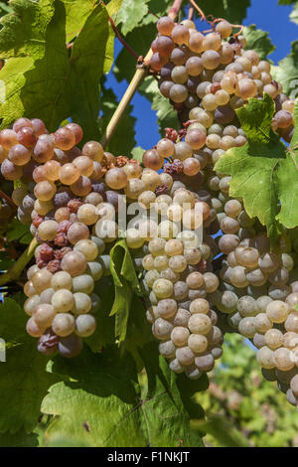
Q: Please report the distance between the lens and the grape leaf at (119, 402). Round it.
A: 21 in
